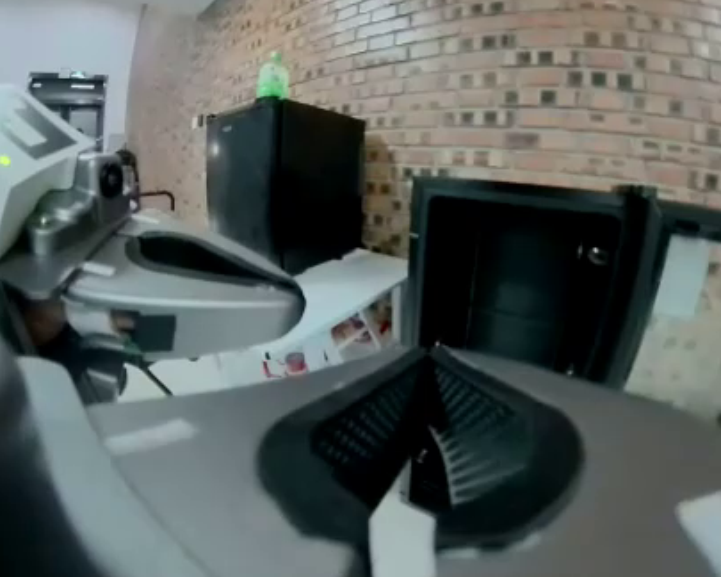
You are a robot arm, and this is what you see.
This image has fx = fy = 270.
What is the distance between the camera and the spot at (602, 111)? Estimated at 16.1 inches.
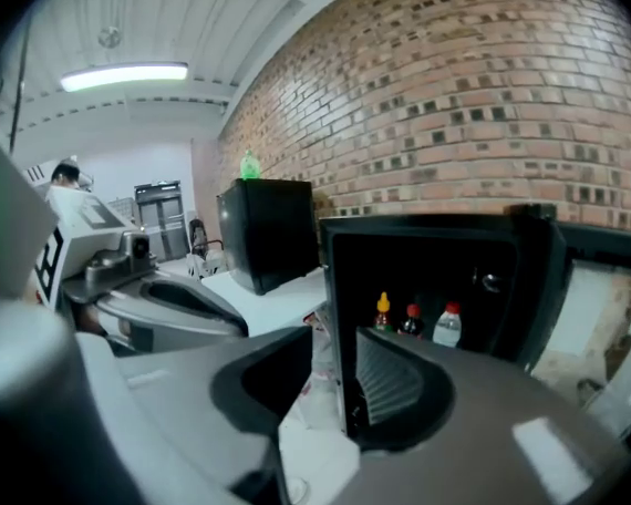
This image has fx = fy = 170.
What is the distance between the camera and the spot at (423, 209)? Estimated at 20.2 inches.
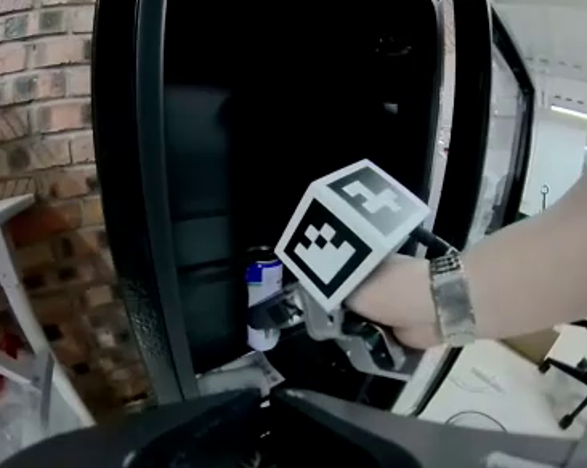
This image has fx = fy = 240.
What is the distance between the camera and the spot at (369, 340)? Estimated at 7.2 inches.
